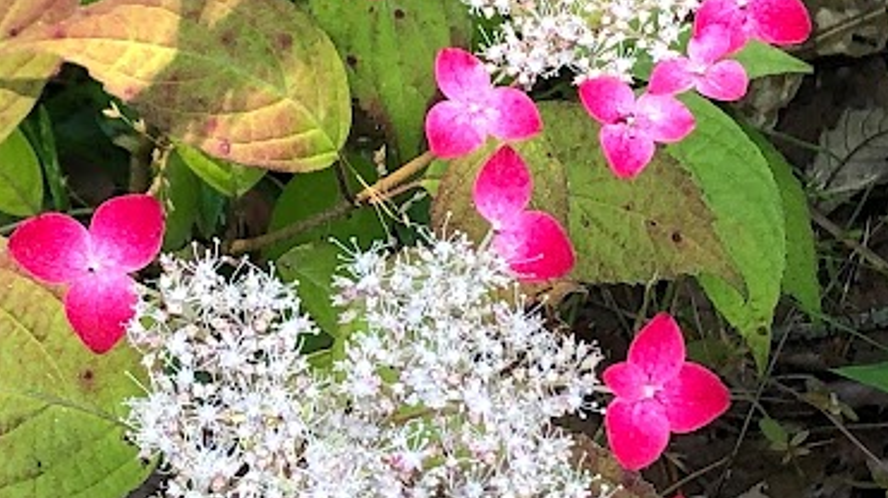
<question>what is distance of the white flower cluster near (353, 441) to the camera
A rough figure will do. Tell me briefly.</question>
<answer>It's 29 centimetres away.</answer>
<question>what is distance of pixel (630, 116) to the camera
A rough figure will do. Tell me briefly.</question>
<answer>It's 30 centimetres away.</answer>
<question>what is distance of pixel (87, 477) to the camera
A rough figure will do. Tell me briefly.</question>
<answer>It's 31 centimetres away.</answer>
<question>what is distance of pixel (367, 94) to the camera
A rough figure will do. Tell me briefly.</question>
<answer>It's 33 centimetres away.</answer>
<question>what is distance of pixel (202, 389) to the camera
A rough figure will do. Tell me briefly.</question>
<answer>It's 29 centimetres away.</answer>
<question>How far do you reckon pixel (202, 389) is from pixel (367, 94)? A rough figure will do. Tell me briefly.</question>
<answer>roughly 6 centimetres</answer>
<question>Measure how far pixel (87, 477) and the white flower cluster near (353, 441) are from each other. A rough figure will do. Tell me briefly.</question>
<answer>The distance is about 4 centimetres.</answer>
